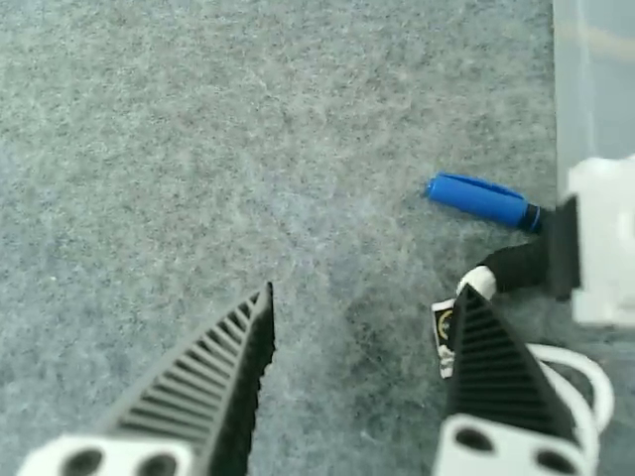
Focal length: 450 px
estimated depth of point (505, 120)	0.195 metres
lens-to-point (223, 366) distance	0.097 metres
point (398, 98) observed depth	0.206 metres
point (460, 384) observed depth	0.096 metres
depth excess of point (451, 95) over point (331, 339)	0.031 metres
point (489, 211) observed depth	0.178 metres
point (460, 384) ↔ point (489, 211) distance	0.099 metres
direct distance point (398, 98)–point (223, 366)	0.154 metres
